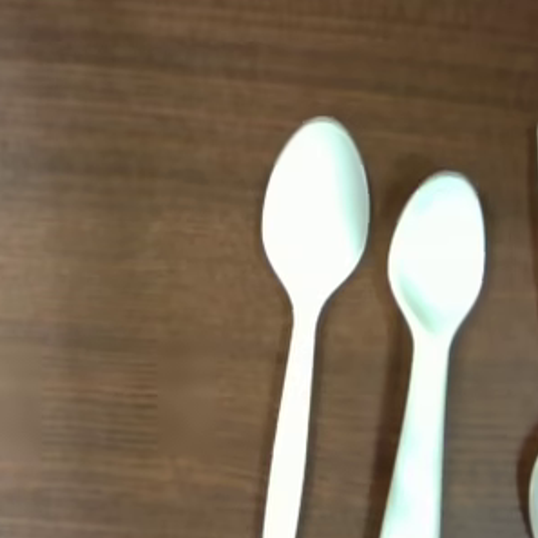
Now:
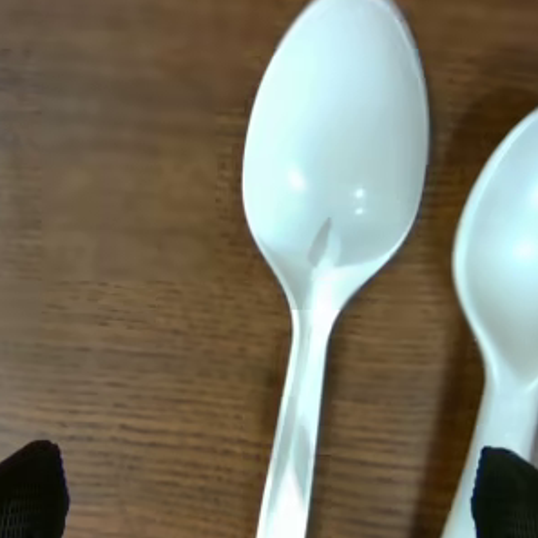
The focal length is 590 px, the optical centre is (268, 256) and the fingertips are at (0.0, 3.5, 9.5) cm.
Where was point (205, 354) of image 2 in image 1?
[235, 342]
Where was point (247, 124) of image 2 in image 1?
[263, 195]
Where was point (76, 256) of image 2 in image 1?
[155, 277]
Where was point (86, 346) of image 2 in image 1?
[156, 339]
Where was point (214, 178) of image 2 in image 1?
[243, 227]
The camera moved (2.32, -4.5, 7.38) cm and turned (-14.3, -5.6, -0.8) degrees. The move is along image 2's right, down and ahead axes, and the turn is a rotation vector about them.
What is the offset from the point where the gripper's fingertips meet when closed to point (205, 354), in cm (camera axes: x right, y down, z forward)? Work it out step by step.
Same point in image 1: (235, 342)
Lens distortion: small
Without the rotation = (235, 342) rotated by (14.3, 5.6, 0.8) degrees = (293, 194)
Shift in y = 194 - 354 = -160 px
Pixels from centre = 194 - 256 = -62 px
Depth = (focal length * move down - pixels from centre * move ahead) / shift = (590 * (-4.5) - (-62) * 7.38) / (-160) = (-2655 - (-457.56)) / (-160) = -2197.44 / (-160) = 13.7 cm
Right of the camera = (x - centre x) * depth / focal length = (205 - 268) * 13.7 / 590 = -1.5 cm
Down from the camera = (y - centre y) * depth / focal length = (354 - 256) * 13.7 / 590 = 2.3 cm
From the fingertips = (right, down, depth) - fingertips = (-1.5, 2.3, 13.7) - (0.0, 3.5, 9.5) = (-1.5, -1.2, 4.2) cm
Would the fingertips close on that exact spot? no
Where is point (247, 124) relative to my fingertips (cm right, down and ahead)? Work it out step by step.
Same point in image 1: (263, 195)
Lens distortion: small
Without the rotation = (263, 195) rotated by (14.3, 5.6, 0.8) degrees = (325, 39)
Shift in y = 39 - 124 = -85 px
Pixels from centre = 39 - 256 = -217 px
Depth = (focal length * move down - pixels from centre * move ahead) / shift = (590 * (-4.5) - (-217) * 7.38) / (-85) = (-2655 - (-1601.46)) / (-85) = -1053.54 / (-85) = 12.4 cm
Right of the camera = (x - centre x) * depth / focal length = (247 - 268) * 12.4 / 590 = -0.4 cm
Down from the camera = (y - centre y) * depth / focal length = (124 - 256) * 12.4 / 590 = -2.8 cm
From the fingertips = (right, down, depth) - fingertips = (-0.4, -2.8, 12.4) - (0.0, 3.5, 9.5) = (-0.4, -6.3, 2.9) cm
Would the fingertips close on that exact spot? no
